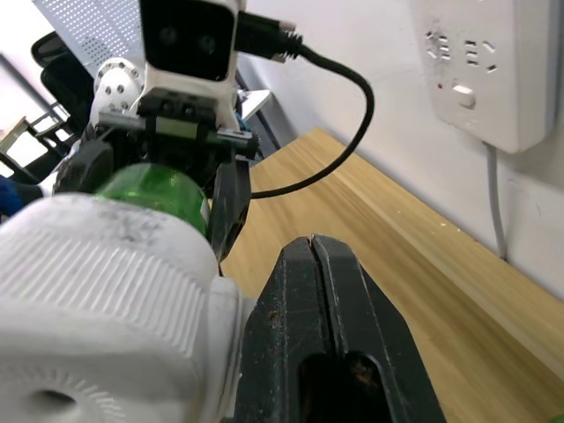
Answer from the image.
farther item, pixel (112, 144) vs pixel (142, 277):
pixel (112, 144)
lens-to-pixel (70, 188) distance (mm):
122
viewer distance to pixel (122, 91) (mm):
266
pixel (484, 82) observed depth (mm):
212
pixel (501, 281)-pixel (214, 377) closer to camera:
pixel (214, 377)
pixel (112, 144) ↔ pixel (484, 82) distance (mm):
218
